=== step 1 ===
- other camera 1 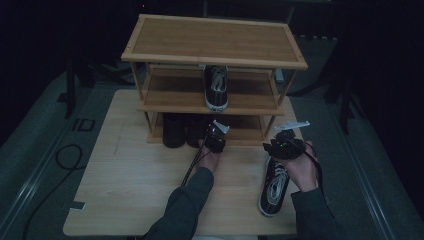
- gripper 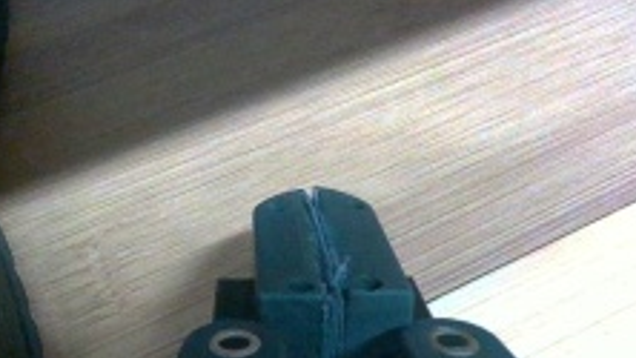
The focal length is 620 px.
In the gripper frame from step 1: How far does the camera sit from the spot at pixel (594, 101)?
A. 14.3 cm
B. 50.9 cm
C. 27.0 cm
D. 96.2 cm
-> A.
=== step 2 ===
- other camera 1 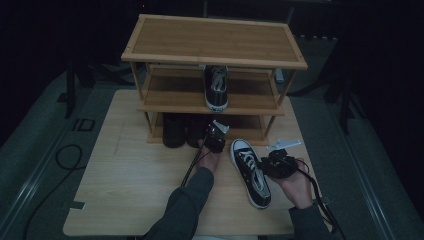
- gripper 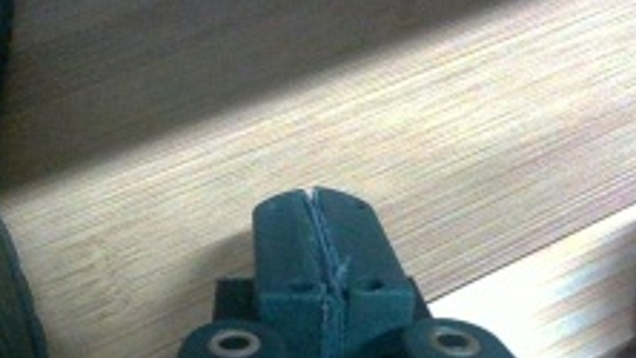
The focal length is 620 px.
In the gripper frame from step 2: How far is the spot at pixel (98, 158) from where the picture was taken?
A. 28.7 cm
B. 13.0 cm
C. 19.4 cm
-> B.
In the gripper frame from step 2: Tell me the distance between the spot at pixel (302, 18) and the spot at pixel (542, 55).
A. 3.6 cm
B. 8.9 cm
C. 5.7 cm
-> C.
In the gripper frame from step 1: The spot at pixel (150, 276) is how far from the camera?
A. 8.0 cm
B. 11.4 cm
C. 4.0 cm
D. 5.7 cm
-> B.
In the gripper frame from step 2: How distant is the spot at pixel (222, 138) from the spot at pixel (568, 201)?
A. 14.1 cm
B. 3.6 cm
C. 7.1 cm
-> C.
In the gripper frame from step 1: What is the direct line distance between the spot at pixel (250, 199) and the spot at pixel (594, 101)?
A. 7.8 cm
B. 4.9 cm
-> A.
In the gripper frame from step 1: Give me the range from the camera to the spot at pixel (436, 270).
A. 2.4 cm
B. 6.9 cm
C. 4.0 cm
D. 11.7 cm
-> D.
